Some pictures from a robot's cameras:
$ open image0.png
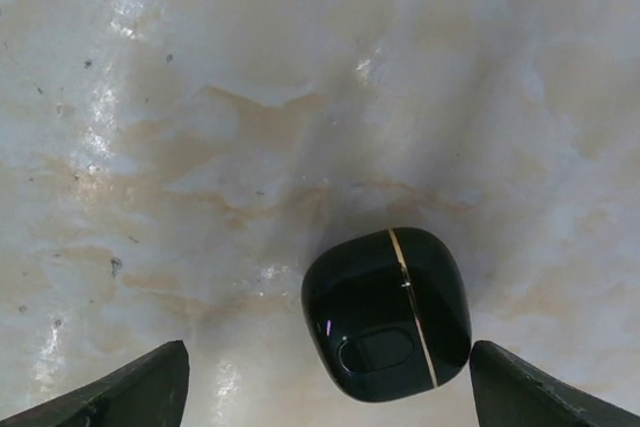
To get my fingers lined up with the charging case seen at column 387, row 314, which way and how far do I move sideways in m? 0.016 right
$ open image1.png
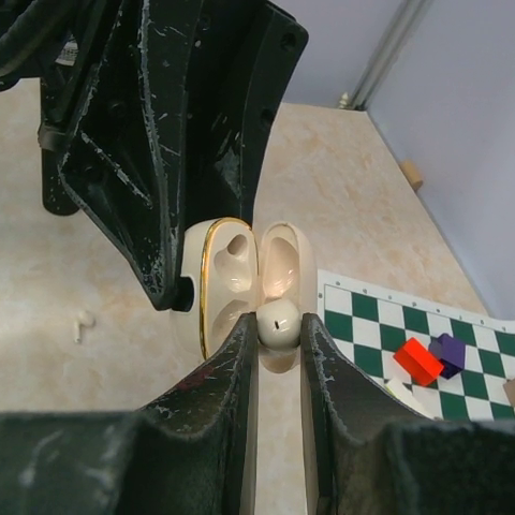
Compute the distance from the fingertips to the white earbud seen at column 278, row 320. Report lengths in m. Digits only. 0.008
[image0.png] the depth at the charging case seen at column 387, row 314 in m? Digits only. 0.134
